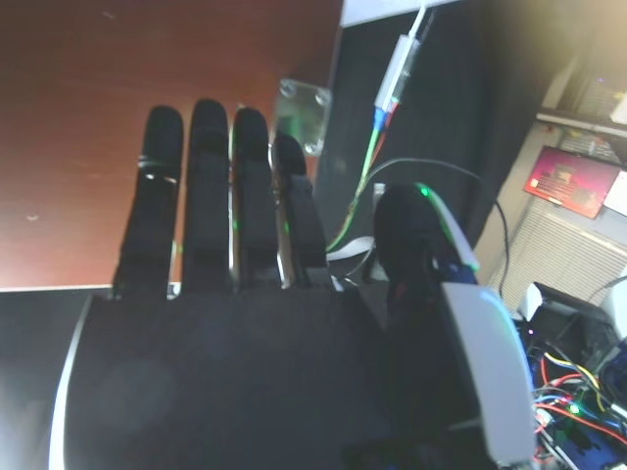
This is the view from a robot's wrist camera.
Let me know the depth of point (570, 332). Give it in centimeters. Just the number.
41.2
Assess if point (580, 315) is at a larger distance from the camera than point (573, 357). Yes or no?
yes
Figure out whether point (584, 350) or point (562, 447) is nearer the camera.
point (562, 447)
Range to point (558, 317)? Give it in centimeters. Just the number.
42.5
